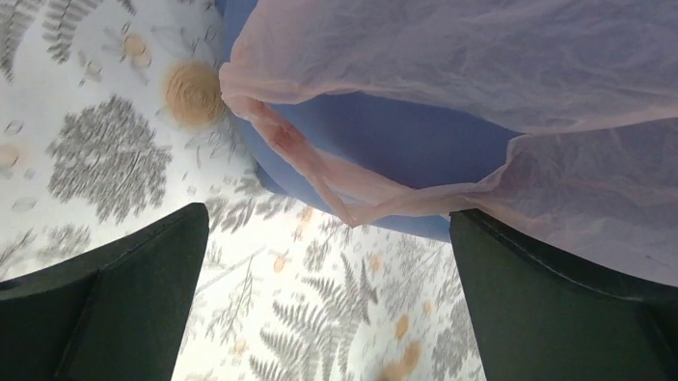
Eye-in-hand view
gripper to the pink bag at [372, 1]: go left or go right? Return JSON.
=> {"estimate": "right"}
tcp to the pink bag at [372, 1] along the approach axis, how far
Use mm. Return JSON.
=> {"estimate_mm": 35}
